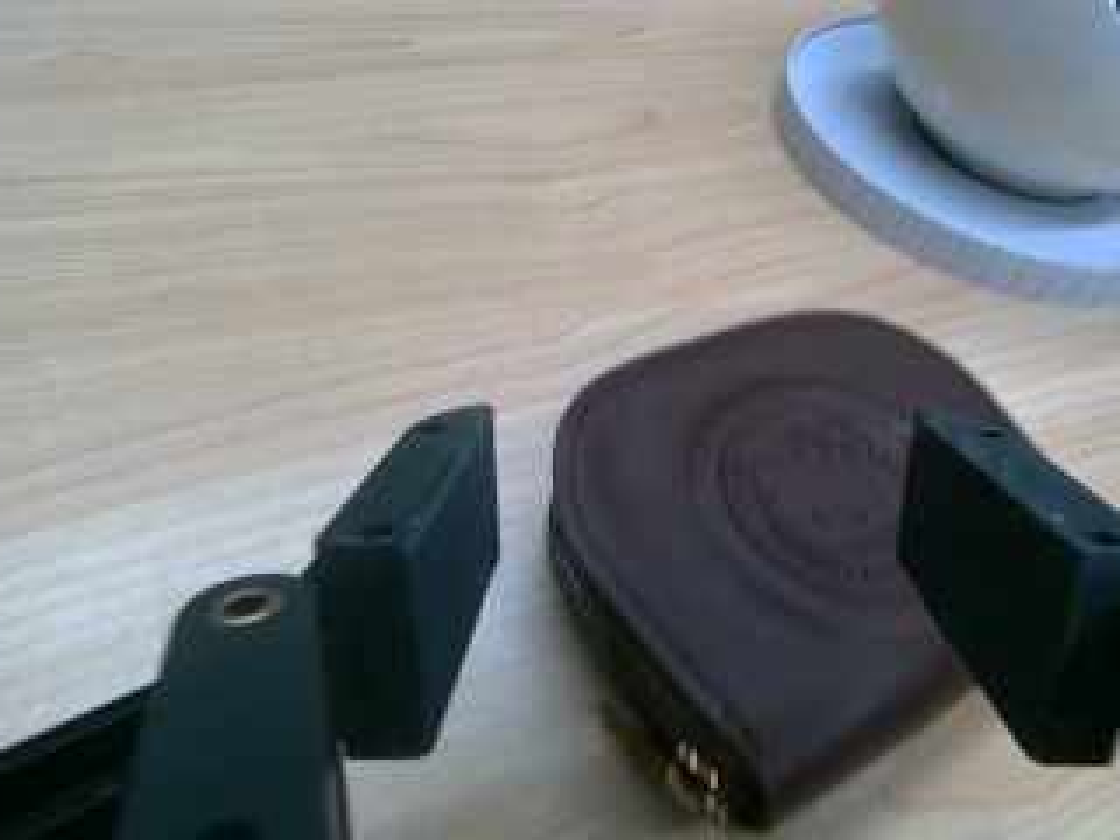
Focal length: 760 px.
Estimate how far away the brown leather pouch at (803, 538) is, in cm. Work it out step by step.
Physical size ≈ 8.3 cm
Opposite edges: (697, 345), (907, 728)
Size in pixels = √((907 − 697)² + (728 − 345)²) = 437 px
Depth = focal length × physical size / size in pixels = 760 × 8.3 / 437 = 14.4 cm
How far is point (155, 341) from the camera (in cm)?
17.6
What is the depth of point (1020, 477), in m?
0.079
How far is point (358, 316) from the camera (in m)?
0.191
